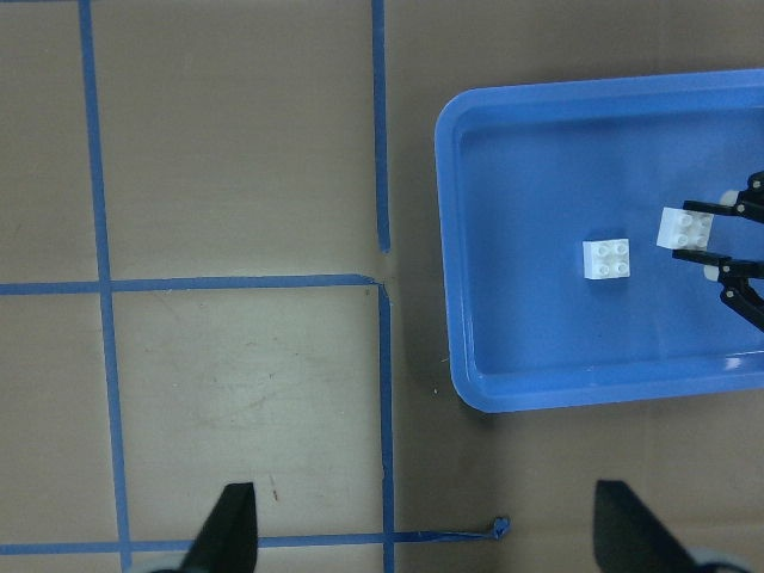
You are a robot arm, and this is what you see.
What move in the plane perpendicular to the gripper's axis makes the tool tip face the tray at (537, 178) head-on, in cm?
Right by 11.7 cm, up by 11.6 cm.
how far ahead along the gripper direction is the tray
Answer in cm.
Approx. 33.4 cm.
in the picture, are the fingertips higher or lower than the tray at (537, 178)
Lower.
